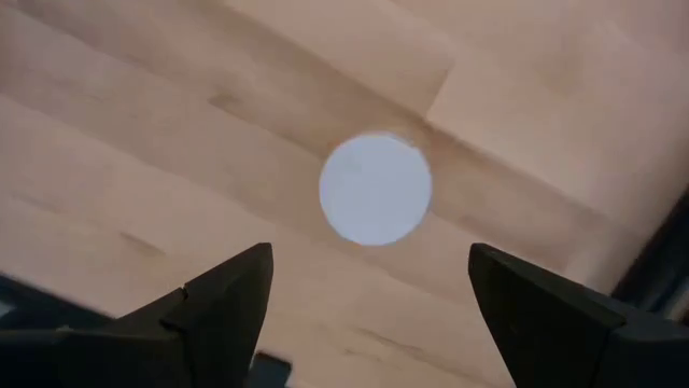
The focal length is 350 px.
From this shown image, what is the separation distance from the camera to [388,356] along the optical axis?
0.765 feet

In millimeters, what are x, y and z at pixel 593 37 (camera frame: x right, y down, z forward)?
(135, -85, 186)

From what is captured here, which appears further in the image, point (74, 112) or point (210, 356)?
point (74, 112)

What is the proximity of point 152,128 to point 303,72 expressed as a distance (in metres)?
0.089

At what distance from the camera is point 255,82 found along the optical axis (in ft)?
0.617

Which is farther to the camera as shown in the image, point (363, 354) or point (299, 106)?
point (363, 354)

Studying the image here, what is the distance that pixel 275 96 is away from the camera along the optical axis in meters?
0.190

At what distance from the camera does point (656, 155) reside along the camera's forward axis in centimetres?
20.3

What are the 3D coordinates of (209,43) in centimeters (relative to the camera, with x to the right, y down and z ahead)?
(-7.0, -8.0, 18.3)

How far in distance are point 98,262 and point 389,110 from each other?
197 millimetres

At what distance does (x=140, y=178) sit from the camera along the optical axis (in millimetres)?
200

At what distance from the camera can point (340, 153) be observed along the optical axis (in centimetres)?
13.5

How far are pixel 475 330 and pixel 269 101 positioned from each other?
19.3 centimetres

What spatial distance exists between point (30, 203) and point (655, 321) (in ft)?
0.907

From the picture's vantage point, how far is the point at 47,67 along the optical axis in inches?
7.25

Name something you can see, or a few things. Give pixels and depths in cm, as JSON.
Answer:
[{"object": "round white cap", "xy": [376, 189], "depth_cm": 13.7}]

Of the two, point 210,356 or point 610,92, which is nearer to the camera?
point 210,356

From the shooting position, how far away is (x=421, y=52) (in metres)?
0.186
